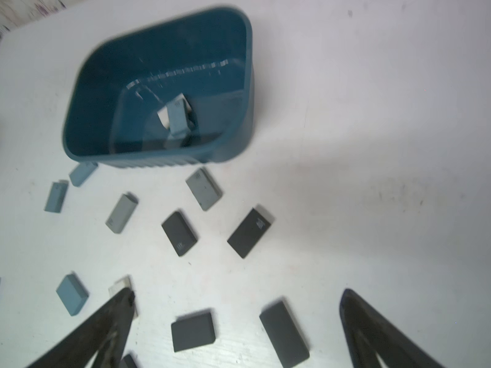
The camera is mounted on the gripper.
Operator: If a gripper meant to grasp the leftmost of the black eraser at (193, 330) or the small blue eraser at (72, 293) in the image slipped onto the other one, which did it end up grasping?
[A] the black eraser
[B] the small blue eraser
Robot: A
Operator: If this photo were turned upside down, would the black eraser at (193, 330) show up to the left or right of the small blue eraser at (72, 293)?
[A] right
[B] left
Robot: B
